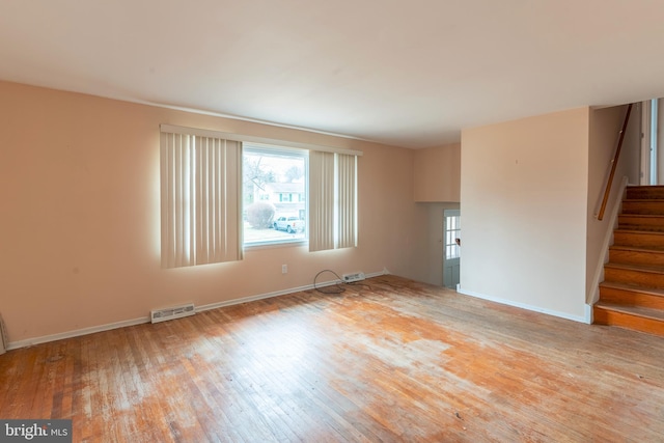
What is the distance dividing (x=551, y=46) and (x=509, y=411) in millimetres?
2416

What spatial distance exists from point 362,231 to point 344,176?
1.01m

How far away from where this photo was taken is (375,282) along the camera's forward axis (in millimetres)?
5285

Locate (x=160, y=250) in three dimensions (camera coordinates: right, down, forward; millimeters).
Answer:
(-1924, 326, 3572)

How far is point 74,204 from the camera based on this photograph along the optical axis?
311 cm

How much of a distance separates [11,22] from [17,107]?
1.32m

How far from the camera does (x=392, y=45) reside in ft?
7.08

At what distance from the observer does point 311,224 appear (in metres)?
4.77

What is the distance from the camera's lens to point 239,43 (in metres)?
2.14

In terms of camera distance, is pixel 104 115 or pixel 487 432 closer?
pixel 487 432

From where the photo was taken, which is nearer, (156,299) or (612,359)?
(612,359)

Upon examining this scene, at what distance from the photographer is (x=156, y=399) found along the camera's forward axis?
214 centimetres

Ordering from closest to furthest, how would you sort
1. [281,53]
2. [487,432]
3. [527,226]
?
1. [487,432]
2. [281,53]
3. [527,226]

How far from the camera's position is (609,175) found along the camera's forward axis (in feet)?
12.5

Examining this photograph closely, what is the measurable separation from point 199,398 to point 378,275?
398cm

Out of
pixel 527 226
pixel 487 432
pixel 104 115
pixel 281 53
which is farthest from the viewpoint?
pixel 527 226

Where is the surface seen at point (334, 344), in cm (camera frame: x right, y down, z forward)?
(2, 116, 299)

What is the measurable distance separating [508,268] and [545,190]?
41.9 inches

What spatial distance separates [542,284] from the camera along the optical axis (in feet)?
12.6

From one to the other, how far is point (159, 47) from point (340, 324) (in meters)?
2.96

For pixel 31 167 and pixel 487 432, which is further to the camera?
pixel 31 167

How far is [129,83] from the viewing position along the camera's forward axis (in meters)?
2.86

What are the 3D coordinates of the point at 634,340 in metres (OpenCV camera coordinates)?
(2.90, 1.14, 3.05)
